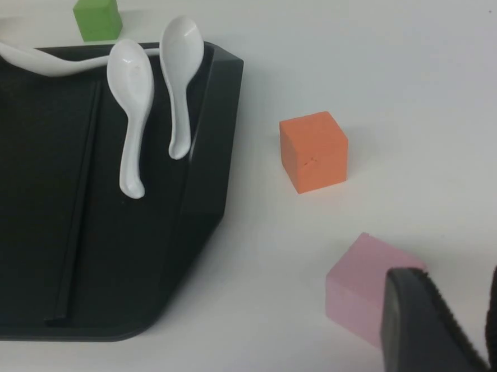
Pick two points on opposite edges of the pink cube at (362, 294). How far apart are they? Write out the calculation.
Actual size ≈ 4.5 cm
Edges: (344, 327), (390, 246)
Apparent size = √((390 - 344)² + (327 - 246)²) = 93 px
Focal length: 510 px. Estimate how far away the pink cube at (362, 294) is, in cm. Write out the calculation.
Depth = focal length × actual size / apparent size = 510 × 4.5 / 93 = 24.7 cm
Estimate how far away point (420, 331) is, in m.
0.086
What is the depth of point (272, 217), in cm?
30.9
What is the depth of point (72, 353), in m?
0.255
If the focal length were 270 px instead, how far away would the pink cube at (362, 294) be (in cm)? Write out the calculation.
Depth = focal length × actual size / apparent size = 270 × 4.5 / 93 = 13.1 cm
